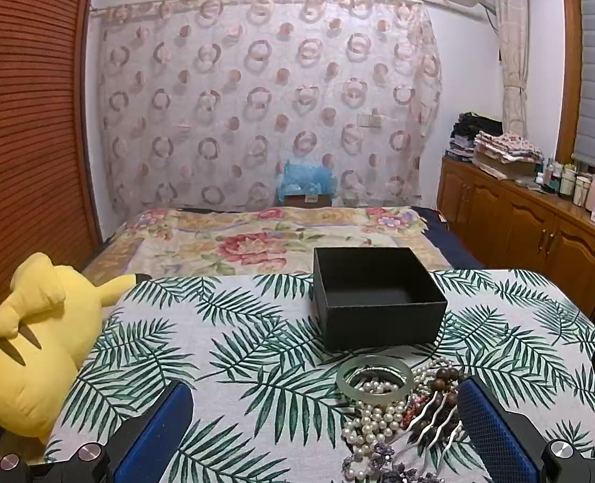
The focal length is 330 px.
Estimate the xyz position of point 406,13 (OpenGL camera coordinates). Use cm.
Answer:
(68.0, 159.8, -177.4)

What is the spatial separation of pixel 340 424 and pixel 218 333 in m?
0.17

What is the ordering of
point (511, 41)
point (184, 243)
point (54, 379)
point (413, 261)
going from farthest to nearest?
point (511, 41), point (184, 243), point (54, 379), point (413, 261)

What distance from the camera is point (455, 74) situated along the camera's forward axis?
77.04 inches

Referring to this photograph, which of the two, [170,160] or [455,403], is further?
[170,160]

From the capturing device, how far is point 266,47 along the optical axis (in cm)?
185.3

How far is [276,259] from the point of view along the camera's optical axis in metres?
1.14

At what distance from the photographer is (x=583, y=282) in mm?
982

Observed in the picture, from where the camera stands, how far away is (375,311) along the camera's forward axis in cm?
30.7

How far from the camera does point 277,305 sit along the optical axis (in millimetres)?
400

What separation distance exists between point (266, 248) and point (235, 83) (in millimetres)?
1283

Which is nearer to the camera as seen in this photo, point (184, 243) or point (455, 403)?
point (455, 403)

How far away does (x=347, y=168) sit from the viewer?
2.19 metres

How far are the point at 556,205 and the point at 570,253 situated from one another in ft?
0.83

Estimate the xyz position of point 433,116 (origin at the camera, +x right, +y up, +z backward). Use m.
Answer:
(0.920, 0.908, -2.058)

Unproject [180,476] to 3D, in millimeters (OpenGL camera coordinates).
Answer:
(-95, -174, -194)

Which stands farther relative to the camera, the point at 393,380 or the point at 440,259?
the point at 440,259

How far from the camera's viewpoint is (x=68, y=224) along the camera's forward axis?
102.1 cm

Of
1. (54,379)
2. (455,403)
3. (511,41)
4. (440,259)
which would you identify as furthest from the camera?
(511,41)

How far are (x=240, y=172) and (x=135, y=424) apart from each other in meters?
2.16

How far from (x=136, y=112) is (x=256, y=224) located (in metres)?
1.30

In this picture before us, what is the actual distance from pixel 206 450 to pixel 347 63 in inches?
86.88

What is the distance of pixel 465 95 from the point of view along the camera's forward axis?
6.602 ft
